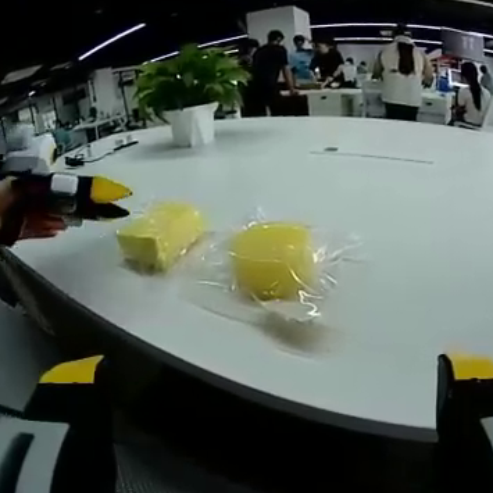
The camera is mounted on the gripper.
If a robot that mixes up left and right were told to grab the one on the right in this view, which of the potted plant at pixel (184, 88) or the yellow silicone block at pixel (274, 258) would it grab?

the potted plant

In this photo, which way should my eyes move to go from the yellow silicone block at pixel (274, 258) to the potted plant at pixel (184, 88), left or right?

left

